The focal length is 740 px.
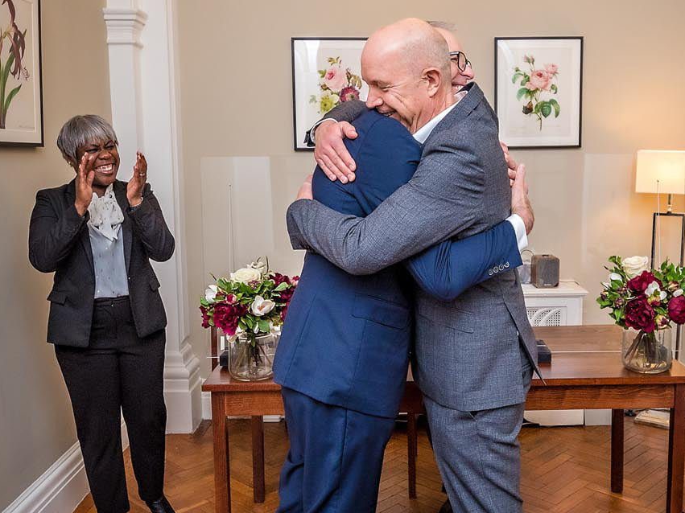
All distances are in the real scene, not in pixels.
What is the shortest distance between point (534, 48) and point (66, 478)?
3549 mm

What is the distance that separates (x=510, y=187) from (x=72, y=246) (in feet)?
5.70

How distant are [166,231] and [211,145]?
5.76 feet

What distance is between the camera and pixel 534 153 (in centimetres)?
468

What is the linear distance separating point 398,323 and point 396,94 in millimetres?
600

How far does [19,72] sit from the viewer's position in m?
3.24

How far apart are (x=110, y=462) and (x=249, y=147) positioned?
2.28 metres

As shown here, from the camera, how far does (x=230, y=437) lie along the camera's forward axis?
4.77 m

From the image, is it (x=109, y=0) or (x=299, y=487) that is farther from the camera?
(x=109, y=0)

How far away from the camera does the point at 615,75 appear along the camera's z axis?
15.0ft

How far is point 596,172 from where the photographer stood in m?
4.66

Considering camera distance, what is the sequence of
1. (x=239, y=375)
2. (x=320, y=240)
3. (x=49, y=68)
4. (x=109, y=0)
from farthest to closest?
1. (x=109, y=0)
2. (x=49, y=68)
3. (x=239, y=375)
4. (x=320, y=240)

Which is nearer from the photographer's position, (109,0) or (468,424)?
(468,424)

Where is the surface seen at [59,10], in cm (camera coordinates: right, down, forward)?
(-133, -118, 368)

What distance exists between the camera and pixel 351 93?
457 centimetres

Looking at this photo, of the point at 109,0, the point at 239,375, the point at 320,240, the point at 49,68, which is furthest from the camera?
the point at 109,0

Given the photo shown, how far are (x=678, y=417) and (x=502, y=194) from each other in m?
1.36

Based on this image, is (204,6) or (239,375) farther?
(204,6)

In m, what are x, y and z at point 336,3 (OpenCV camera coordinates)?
(-0.02, -1.58, 4.63)

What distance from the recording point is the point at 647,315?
102 inches

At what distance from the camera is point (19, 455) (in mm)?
3256

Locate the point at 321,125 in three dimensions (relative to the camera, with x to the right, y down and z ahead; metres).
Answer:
(-0.05, -0.36, 2.05)

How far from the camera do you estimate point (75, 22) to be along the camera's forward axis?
386cm
